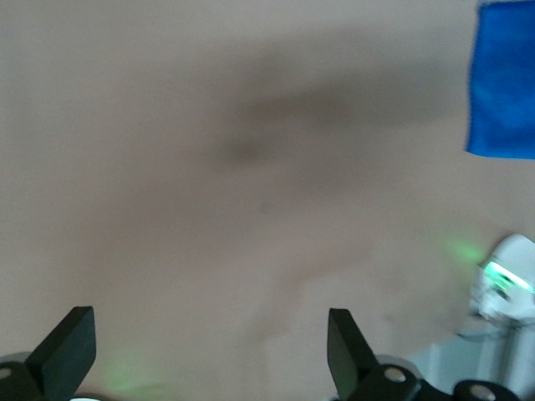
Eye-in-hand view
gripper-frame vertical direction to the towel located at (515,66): up
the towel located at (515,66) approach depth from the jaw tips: 22 centimetres
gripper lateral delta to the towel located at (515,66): 27 centimetres to the right
